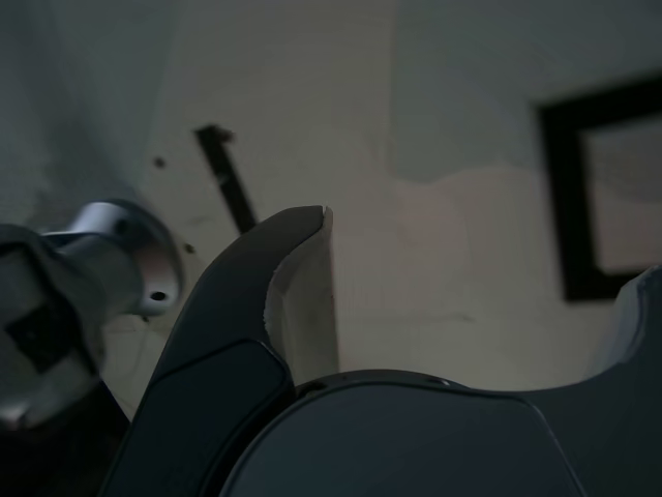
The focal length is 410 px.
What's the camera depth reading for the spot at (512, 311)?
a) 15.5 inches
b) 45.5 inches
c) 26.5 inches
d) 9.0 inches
d

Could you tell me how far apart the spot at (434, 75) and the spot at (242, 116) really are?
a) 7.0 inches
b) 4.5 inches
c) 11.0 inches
b

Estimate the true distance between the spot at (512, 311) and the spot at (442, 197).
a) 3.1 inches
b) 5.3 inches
a

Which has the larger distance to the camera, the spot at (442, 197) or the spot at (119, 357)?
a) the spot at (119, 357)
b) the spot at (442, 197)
a

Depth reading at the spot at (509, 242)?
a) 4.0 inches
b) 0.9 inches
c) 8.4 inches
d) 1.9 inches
c

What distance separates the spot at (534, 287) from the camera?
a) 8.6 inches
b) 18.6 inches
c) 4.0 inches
a

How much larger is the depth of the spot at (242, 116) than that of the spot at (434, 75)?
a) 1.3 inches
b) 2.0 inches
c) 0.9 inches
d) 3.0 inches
b

